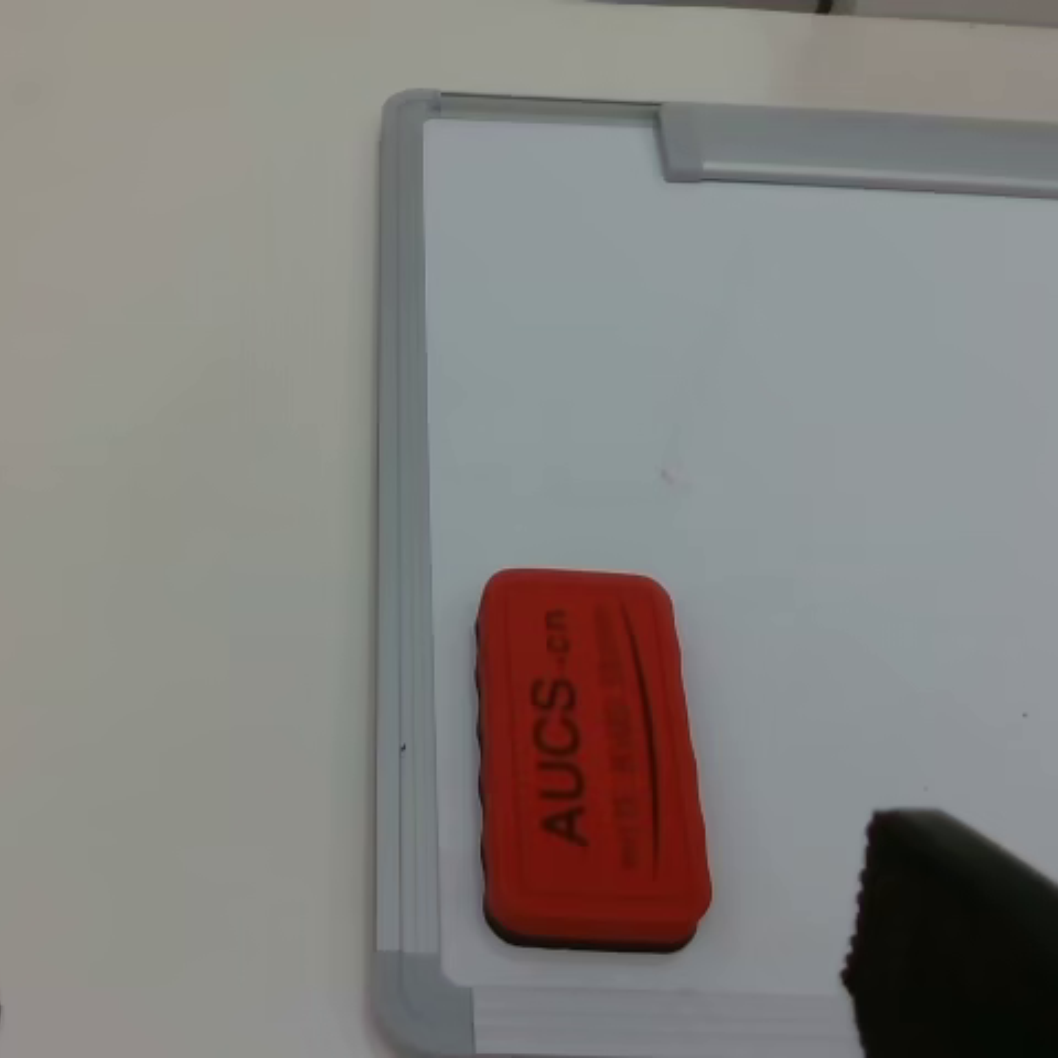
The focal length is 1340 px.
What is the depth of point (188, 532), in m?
0.436
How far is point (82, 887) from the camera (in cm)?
36.0
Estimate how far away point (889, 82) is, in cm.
61.8
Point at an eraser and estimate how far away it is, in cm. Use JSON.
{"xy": [591, 763], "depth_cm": 37.0}
